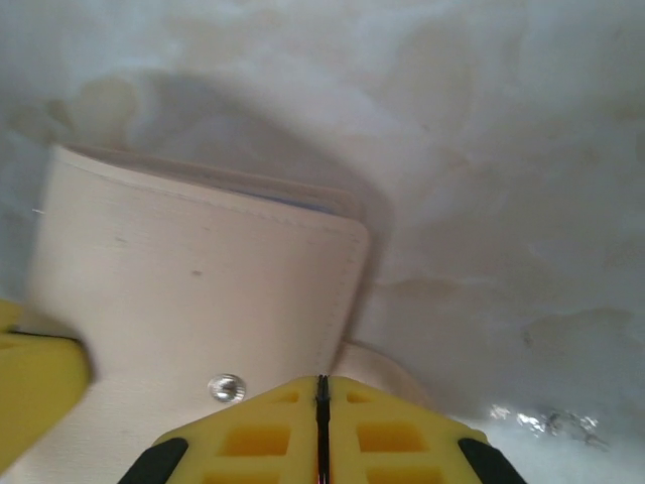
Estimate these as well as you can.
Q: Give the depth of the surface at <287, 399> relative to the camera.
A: 3.1 inches, roughly.
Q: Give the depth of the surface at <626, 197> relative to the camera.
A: 3.3 inches, roughly.
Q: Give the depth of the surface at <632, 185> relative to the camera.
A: 3.2 inches, roughly.
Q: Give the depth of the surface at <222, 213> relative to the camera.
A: 3.5 inches, roughly.
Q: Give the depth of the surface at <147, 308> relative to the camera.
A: 3.8 inches, roughly.
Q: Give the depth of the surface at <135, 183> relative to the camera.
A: 3.4 inches, roughly.
